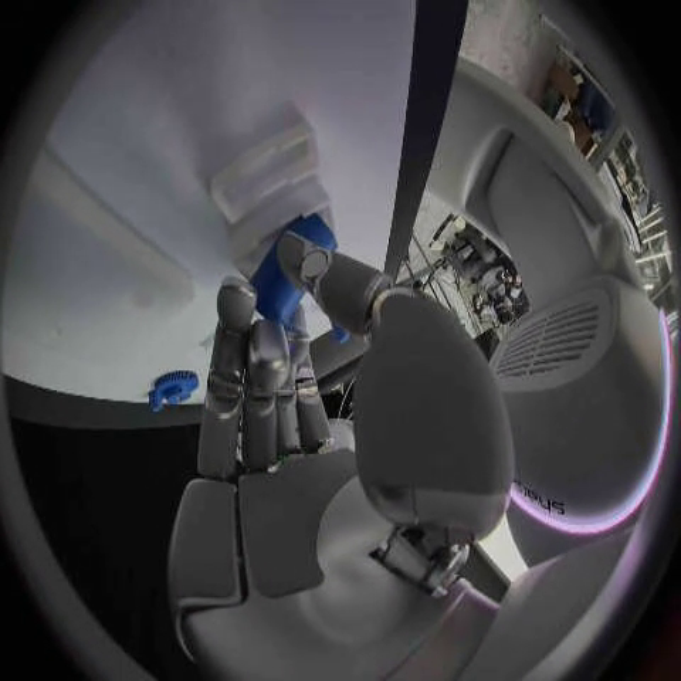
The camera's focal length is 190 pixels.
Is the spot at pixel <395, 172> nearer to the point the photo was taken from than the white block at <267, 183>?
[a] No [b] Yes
[a] No
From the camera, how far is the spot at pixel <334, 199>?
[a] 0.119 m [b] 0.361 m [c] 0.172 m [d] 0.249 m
[a] 0.119 m
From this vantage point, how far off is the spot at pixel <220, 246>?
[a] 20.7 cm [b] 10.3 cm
[b] 10.3 cm
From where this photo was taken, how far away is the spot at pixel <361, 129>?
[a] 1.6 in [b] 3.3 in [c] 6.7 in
[b] 3.3 in
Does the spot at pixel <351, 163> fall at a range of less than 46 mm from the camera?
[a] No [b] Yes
[a] No
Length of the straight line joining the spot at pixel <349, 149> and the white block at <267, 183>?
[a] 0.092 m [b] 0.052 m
[b] 0.052 m
